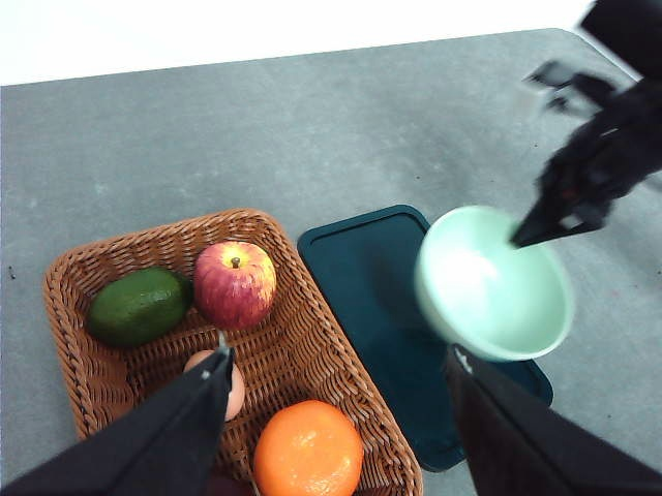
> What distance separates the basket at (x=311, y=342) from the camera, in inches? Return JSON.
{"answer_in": 16.0}
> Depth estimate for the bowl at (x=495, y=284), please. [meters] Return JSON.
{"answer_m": 0.467}
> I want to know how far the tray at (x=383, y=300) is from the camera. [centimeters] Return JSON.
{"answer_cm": 49.4}
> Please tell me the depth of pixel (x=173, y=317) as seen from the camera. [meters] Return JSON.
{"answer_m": 0.394}
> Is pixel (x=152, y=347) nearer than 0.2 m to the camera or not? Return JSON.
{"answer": false}
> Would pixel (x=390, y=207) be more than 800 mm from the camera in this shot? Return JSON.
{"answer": false}
